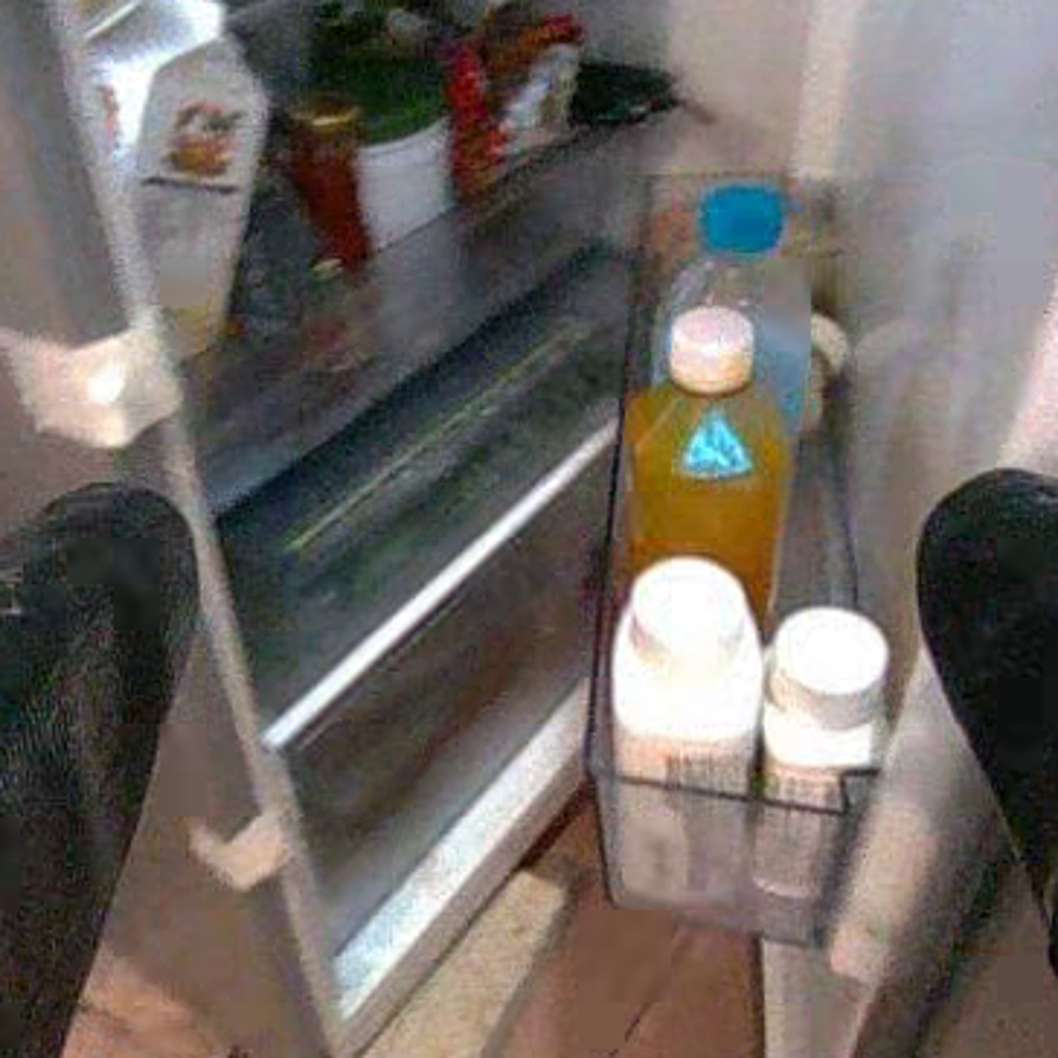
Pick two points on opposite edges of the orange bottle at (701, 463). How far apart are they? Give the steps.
Physical size ≈ 6.0 cm
Edge pixels: (626, 454), (788, 474)
Size in the image = √((788 − 626)² + (474 − 454)²) = 163 px
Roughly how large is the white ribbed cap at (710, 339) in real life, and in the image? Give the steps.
Physical size ≈ 3.2 cm
Edge pixels: (710, 306), (710, 393)
Size in the image = 393 − 306 = 87 px
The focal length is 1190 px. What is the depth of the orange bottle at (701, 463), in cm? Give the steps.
Depth = focal length × physical size ÷ size in the image = 1190 × 6.0 ÷ 163 = 43.8 cm
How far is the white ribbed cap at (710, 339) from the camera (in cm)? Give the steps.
Depth = focal length × physical size ÷ size in the image = 1190 × 3.2 ÷ 87 = 43.8 cm
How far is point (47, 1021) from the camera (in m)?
0.074
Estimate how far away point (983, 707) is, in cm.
9.1
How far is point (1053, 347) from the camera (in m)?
0.269
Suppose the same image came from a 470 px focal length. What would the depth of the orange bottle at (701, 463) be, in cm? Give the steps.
Depth = focal length × physical size ÷ size in the image = 470 × 6.0 ÷ 163 = 17.3 cm
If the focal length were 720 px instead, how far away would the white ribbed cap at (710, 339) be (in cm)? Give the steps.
Depth = focal length × physical size ÷ size in the image = 720 × 3.2 ÷ 87 = 26.5 cm
